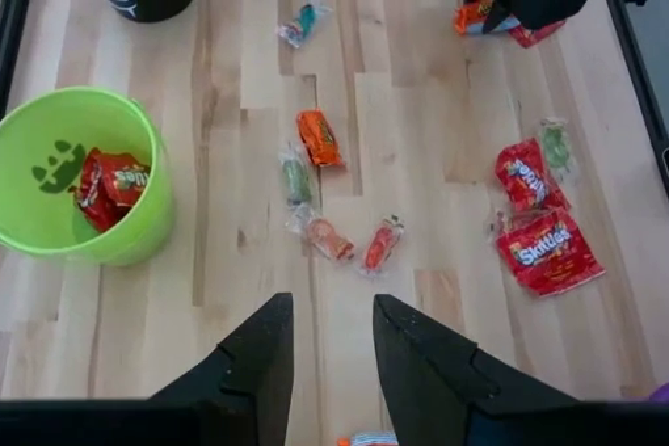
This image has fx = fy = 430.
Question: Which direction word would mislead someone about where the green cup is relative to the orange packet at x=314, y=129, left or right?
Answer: right

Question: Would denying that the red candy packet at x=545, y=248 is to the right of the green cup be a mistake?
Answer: yes

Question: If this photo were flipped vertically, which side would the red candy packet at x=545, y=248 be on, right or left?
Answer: right

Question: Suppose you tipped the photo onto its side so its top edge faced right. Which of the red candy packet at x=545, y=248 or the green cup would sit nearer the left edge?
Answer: the red candy packet

